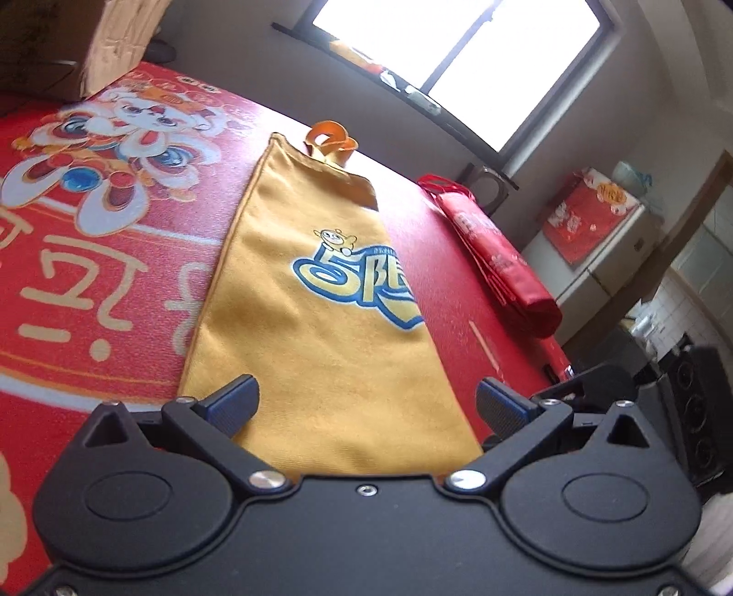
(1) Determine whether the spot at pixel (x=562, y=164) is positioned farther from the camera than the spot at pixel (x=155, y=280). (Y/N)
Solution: Y
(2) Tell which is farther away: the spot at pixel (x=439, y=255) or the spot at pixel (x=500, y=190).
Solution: The spot at pixel (x=500, y=190) is farther.
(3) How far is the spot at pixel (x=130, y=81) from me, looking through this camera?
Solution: Maybe 1.2ft.
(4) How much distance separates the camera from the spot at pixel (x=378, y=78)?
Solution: 4.3ft from the camera.
